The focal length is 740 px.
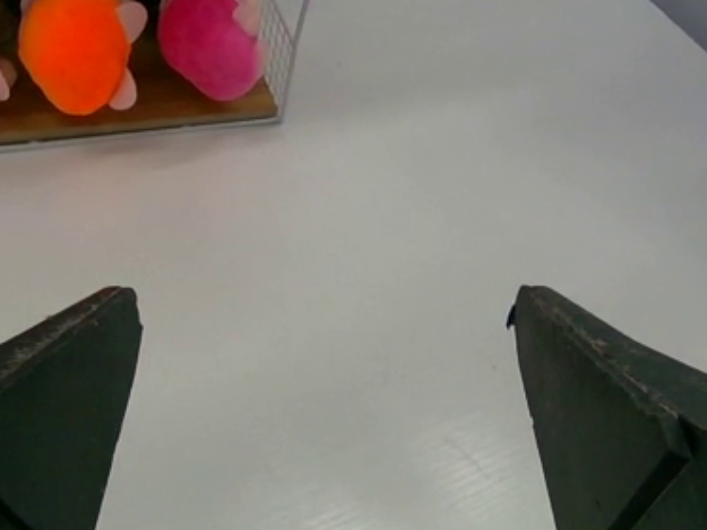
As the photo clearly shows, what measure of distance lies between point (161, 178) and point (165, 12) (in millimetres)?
118

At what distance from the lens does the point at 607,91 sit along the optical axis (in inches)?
29.25

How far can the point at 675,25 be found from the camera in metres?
0.860

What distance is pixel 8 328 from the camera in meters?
0.444

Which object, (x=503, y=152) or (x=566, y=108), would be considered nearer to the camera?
(x=503, y=152)

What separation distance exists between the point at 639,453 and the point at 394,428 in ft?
1.269

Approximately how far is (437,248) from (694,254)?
237 millimetres

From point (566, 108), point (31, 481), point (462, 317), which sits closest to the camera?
point (31, 481)

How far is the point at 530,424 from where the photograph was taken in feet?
1.616

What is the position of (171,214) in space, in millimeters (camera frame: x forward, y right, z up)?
(521, -129, 36)

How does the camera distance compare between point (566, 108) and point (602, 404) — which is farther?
point (566, 108)

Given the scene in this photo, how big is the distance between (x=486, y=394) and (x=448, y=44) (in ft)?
1.242

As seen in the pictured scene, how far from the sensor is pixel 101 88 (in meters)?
0.485

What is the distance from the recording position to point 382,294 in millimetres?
526

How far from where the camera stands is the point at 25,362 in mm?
102

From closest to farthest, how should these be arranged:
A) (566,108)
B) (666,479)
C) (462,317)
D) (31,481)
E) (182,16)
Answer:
1. (666,479)
2. (31,481)
3. (182,16)
4. (462,317)
5. (566,108)

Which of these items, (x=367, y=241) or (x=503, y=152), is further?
(x=503, y=152)

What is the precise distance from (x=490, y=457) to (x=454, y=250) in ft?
0.528

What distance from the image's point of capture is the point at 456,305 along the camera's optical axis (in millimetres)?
535

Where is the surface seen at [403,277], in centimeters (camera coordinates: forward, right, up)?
(53.8, 3.6, -0.8)

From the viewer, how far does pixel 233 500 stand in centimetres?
41.9

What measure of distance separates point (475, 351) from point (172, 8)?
31.3 cm

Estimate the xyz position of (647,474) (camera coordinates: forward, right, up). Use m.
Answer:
(0.087, 0.034, -0.024)
